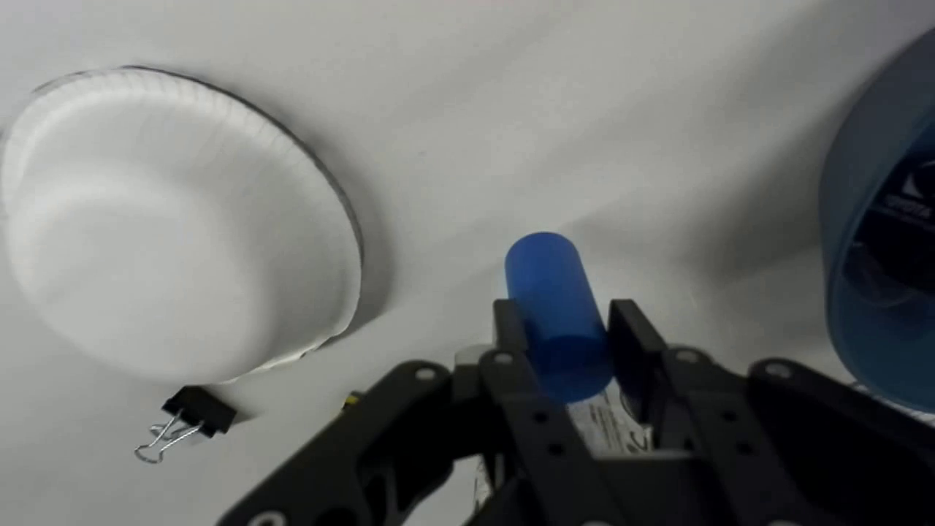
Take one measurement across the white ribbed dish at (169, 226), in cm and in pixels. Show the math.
Actual size ~ 12.5 cm
Edge pixels: (181, 76), (181, 383)
Size in the image = 383 - 76 = 307 px
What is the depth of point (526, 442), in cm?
9.1
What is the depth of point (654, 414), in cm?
13.2
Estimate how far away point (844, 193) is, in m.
0.17
